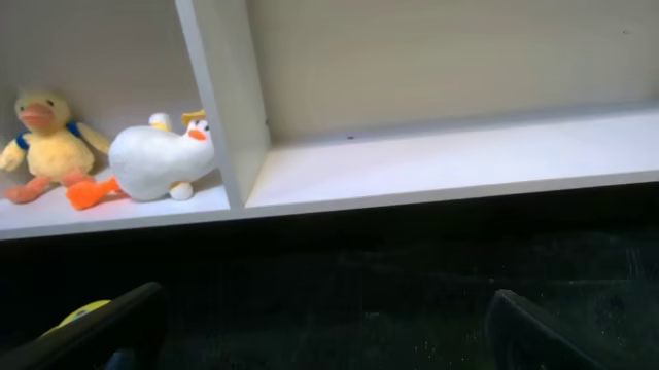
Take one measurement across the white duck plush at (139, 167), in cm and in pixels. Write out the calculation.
Actual span ≈ 7.4 cm
Opposite edges: (136, 126), (142, 199)
Span in pixels = √((142 - 136)² + (199 - 126)²) = 73 px
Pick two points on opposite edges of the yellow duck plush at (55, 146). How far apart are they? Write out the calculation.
Actual span ≈ 11.1 cm
Opposite edges: (41, 193), (68, 106)
Span in pixels = √((68 - 41)² + (193 - 106)²) = 91 px
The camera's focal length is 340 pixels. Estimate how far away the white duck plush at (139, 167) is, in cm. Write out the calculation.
Depth = focal length × actual span / span in pixels = 340 × 7.4 / 73 = 34.5 cm
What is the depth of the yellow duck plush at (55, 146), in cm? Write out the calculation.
Depth = focal length × actual span / span in pixels = 340 × 11.1 / 91 = 41.5 cm
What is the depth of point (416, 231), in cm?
40.1
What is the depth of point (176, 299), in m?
0.346
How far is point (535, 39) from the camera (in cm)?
42.6
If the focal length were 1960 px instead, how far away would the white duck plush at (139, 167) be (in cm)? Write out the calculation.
Depth = focal length × actual span / span in pixels = 1960 × 7.4 / 73 = 198.7 cm
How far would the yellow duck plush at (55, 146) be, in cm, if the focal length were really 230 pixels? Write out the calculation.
Depth = focal length × actual span / span in pixels = 230 × 11.1 / 91 = 28.1 cm
